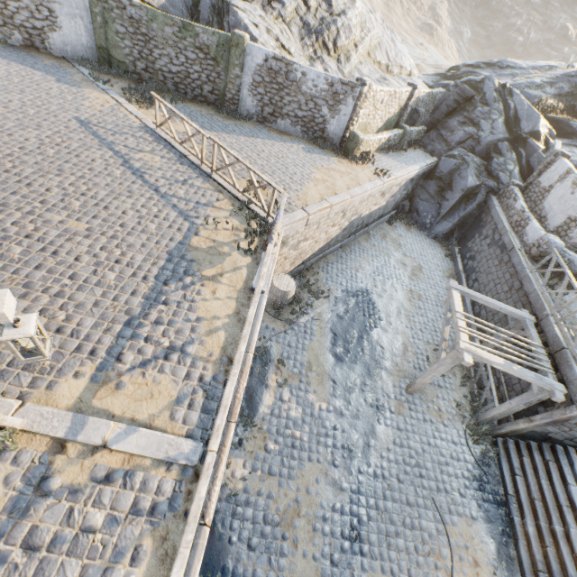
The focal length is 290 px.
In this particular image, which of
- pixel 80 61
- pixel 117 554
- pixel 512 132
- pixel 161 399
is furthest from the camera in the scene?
pixel 512 132

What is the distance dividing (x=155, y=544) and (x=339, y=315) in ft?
30.7

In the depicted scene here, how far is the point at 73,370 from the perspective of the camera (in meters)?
4.96

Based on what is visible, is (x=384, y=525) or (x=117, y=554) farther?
(x=384, y=525)

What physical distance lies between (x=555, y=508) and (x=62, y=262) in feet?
47.6

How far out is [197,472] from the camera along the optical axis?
4.48 m

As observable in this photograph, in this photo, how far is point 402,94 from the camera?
54.9 feet

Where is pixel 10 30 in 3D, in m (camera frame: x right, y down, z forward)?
(-12.53, -11.64, 13.00)

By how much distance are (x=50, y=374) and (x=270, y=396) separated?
5730 mm

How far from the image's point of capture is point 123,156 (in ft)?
31.8

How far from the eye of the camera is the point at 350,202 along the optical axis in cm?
1220

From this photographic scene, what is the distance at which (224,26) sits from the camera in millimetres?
14492

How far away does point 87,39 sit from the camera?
13.5 m

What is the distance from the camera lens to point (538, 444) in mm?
9531

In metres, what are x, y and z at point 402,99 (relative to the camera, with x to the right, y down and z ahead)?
(6.78, -11.23, 17.16)

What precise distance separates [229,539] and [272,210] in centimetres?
908

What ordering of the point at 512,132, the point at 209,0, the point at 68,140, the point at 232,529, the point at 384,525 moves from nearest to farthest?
1. the point at 232,529
2. the point at 384,525
3. the point at 68,140
4. the point at 209,0
5. the point at 512,132

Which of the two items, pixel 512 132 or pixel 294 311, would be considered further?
pixel 512 132

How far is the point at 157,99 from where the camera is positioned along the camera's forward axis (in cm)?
1062

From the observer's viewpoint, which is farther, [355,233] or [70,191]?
[355,233]

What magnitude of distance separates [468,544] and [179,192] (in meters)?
13.0

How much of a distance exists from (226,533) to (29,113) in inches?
560

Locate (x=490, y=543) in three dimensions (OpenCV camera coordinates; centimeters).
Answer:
(555, 699, 792)
